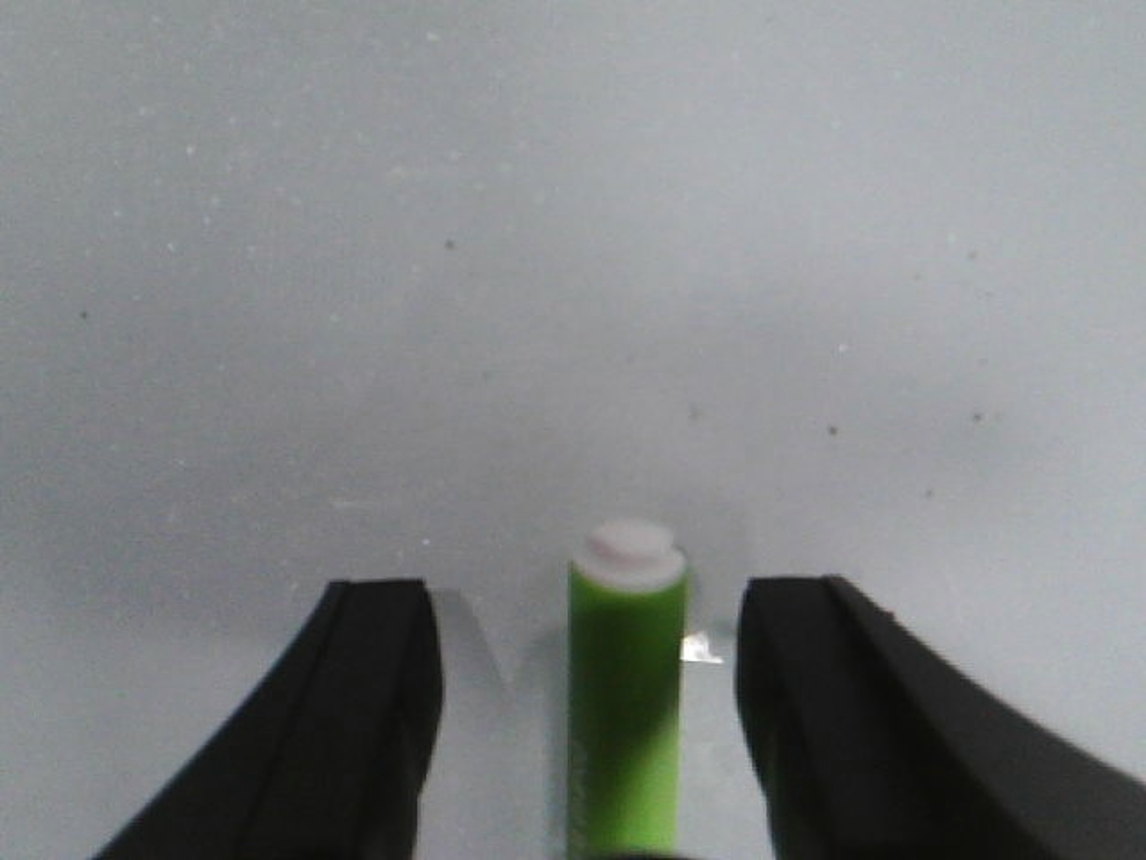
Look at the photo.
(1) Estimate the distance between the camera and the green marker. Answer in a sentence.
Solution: The photo places the green marker at a depth of 11.0 cm.
